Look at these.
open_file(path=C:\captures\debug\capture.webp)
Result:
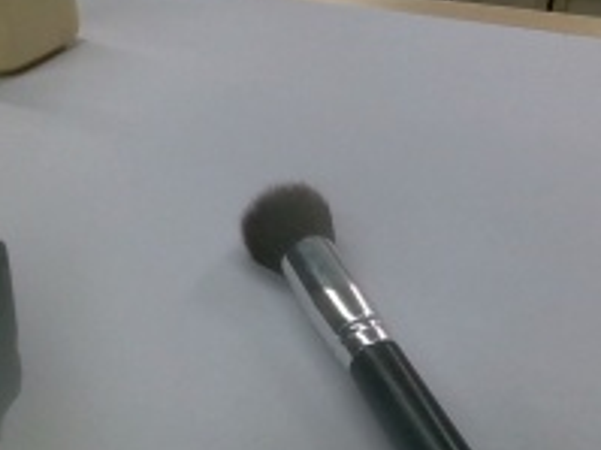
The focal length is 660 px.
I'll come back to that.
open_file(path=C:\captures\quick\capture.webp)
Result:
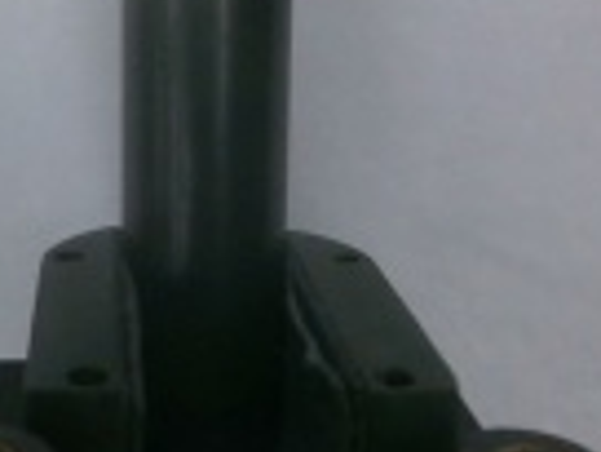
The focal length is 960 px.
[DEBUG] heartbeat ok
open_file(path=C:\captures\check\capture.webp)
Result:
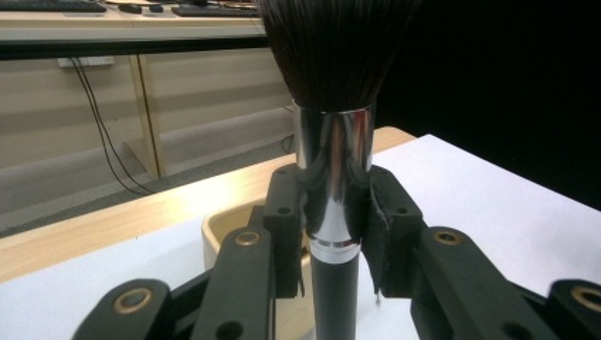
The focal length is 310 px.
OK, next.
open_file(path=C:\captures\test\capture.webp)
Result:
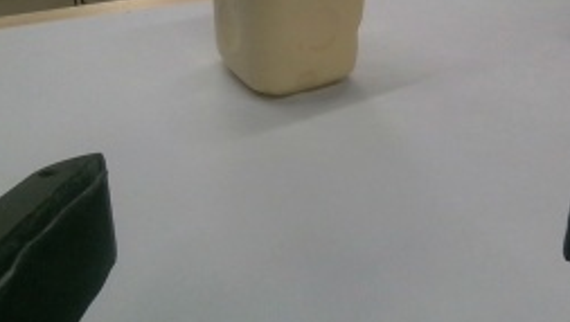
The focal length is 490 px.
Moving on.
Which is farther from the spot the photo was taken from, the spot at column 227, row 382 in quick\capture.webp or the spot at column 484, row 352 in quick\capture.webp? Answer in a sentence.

When the spot at column 227, row 382 in quick\capture.webp and the spot at column 484, row 352 in quick\capture.webp are compared by camera distance, the farther is the spot at column 484, row 352 in quick\capture.webp.

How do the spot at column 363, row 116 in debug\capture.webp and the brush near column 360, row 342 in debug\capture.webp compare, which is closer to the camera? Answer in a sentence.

Between the spot at column 363, row 116 in debug\capture.webp and the brush near column 360, row 342 in debug\capture.webp, the one closer to the camera is the brush near column 360, row 342 in debug\capture.webp.

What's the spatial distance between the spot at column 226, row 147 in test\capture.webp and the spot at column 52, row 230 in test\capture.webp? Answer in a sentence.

Measured point to point, the spot at column 226, row 147 in test\capture.webp and the spot at column 52, row 230 in test\capture.webp are 20.5 centimeters apart.

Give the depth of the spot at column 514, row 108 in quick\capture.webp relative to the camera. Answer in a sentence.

Looking through the camera, the spot at column 514, row 108 in quick\capture.webp is about 12.7 centimeters away.

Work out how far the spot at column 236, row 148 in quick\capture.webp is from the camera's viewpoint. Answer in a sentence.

The spot at column 236, row 148 in quick\capture.webp is at a depth of 7.7 centimeters.

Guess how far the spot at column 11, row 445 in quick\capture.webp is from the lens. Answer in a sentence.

The spot at column 11, row 445 in quick\capture.webp lies at roughly 6.7 centimeters from the camera.

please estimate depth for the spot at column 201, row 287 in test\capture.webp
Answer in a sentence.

Relative to the camera, the spot at column 201, row 287 in test\capture.webp sits at a depth of 20.0 centimeters.

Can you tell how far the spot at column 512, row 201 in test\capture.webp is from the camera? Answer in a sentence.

The spot at column 512, row 201 in test\capture.webp lies at roughly 24.5 centimeters from the camera.

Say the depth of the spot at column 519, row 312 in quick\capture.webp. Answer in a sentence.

The depth of the spot at column 519, row 312 in quick\capture.webp is 12.6 centimeters.

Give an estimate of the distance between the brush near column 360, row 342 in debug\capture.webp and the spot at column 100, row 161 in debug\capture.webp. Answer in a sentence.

The distance from the brush near column 360, row 342 in debug\capture.webp to the spot at column 100, row 161 in debug\capture.webp is 17.6 centimeters.

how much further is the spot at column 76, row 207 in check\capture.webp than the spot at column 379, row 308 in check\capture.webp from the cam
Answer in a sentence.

The distance from the camera to the spot at column 76, row 207 in check\capture.webp exceeds that to the spot at column 379, row 308 in check\capture.webp by 103.3 centimeters.

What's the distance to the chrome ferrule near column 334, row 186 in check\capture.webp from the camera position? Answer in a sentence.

The chrome ferrule near column 334, row 186 in check\capture.webp lies at roughly 8.1 centimeters from the camera.

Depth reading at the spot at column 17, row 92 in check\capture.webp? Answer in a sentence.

The distance between the camera and the spot at column 17, row 92 in check\capture.webp comes out to 102.3 centimeters.

